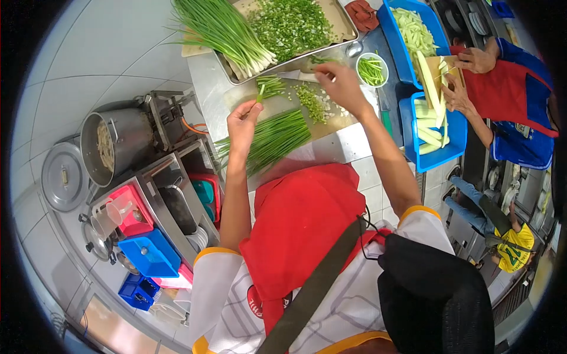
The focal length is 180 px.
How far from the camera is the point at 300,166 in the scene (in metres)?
0.523

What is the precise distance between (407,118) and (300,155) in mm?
342

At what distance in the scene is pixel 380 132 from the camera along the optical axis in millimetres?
314

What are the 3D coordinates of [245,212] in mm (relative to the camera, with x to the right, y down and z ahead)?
(-100, 79, 400)

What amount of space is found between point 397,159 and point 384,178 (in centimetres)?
5.7

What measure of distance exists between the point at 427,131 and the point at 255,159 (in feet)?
1.890

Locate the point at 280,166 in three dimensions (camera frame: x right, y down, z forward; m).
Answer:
(-0.024, -0.032, 0.517)

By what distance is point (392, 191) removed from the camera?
348 mm

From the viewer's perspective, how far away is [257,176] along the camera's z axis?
0.529 m

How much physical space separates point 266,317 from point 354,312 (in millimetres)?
98

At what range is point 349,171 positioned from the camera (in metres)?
0.558

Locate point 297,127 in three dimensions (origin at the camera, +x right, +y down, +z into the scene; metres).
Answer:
(0.022, -0.131, 0.459)

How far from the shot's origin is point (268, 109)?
454 mm

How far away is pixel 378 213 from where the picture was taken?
4.992ft

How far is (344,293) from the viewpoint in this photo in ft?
0.552

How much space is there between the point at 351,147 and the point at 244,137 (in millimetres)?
309

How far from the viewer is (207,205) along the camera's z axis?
1.105 metres
